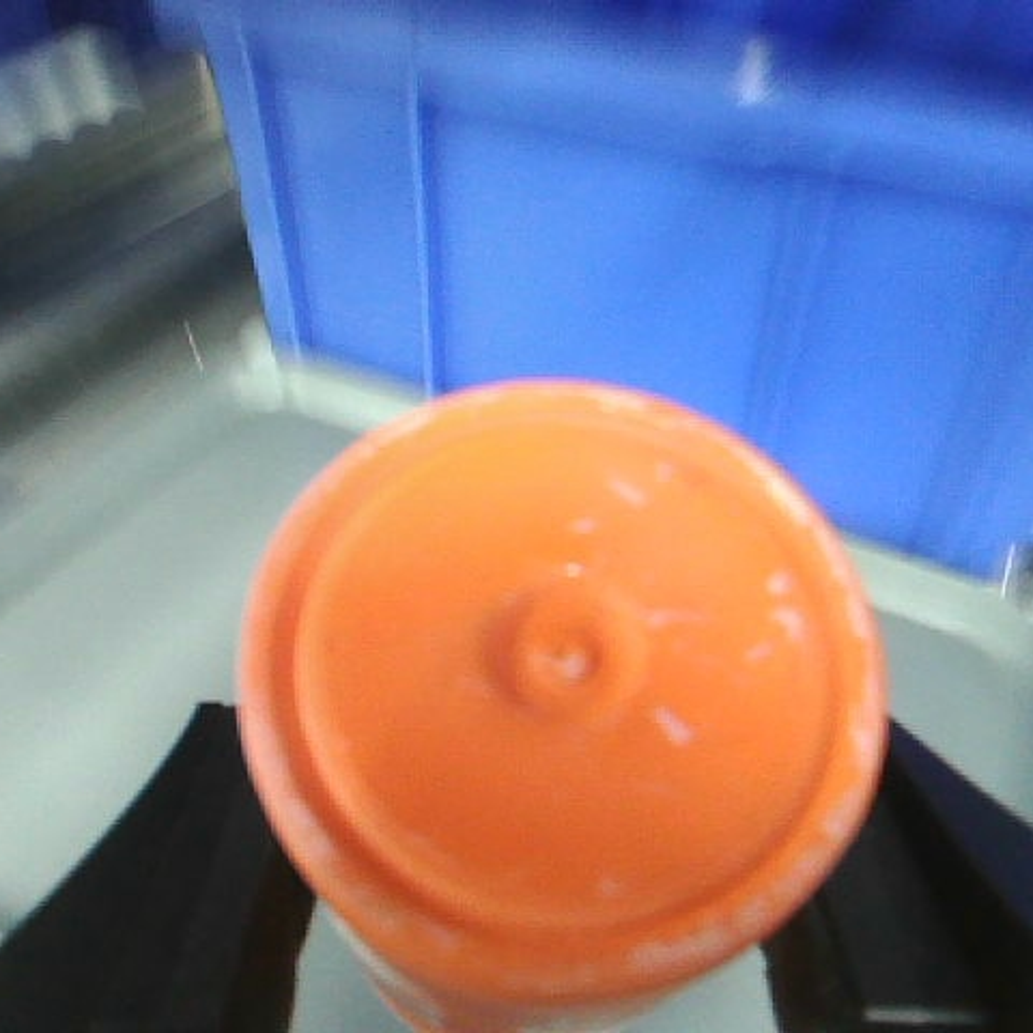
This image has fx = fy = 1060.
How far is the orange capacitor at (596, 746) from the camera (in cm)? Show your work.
True size ≈ 5.0 cm
Endpoints: (382, 426), (737, 958)
Size in pixels = √((737 - 382)² + (958 - 426)²) = 640 px
Distance from the camera = focal length · true size / size in pixels = 1060 · 5.0 / 640 = 8.3 cm
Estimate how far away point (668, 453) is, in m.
0.09
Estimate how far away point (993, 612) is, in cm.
36.5
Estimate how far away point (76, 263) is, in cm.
51.8
